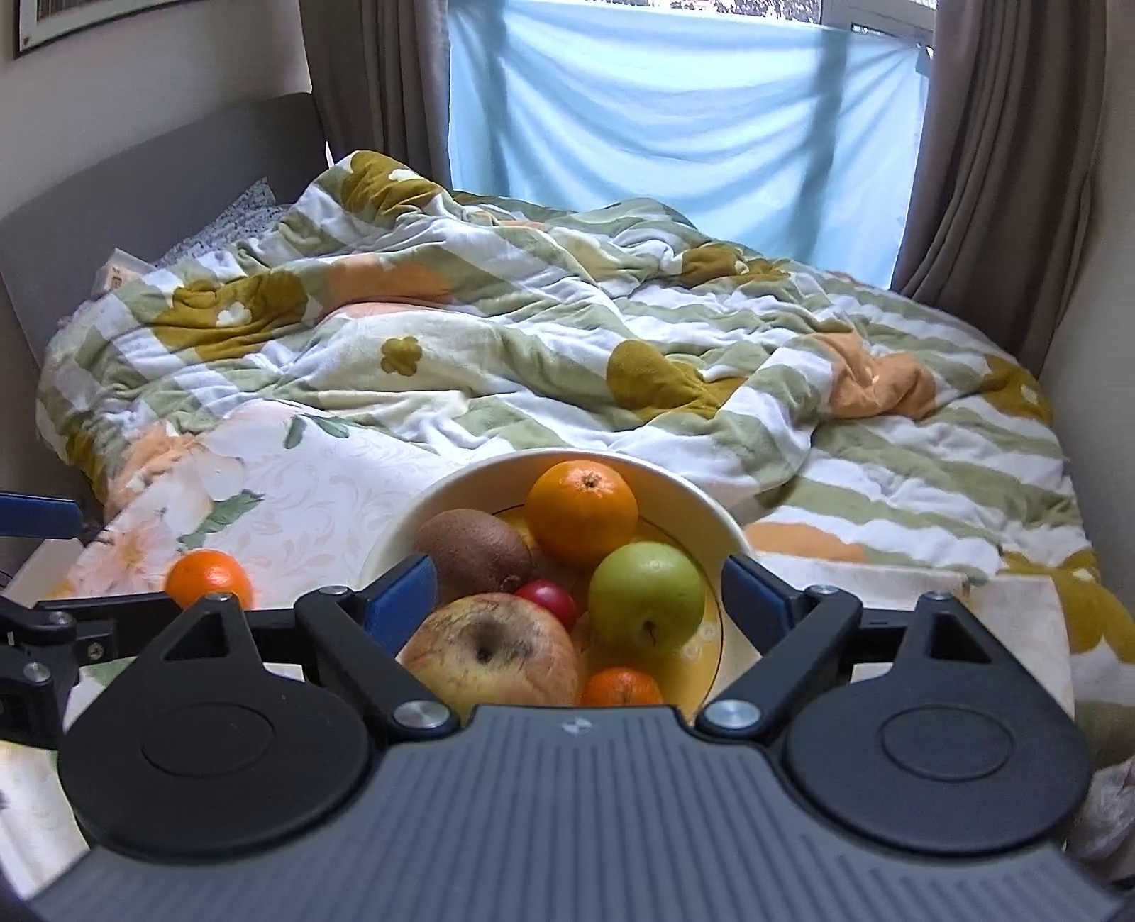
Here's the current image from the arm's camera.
width (the large green apple at (644, 596)) = 51 mm
less depth (the large green apple at (644, 596) vs the pale blue sheet at (778, 135)) = the large green apple
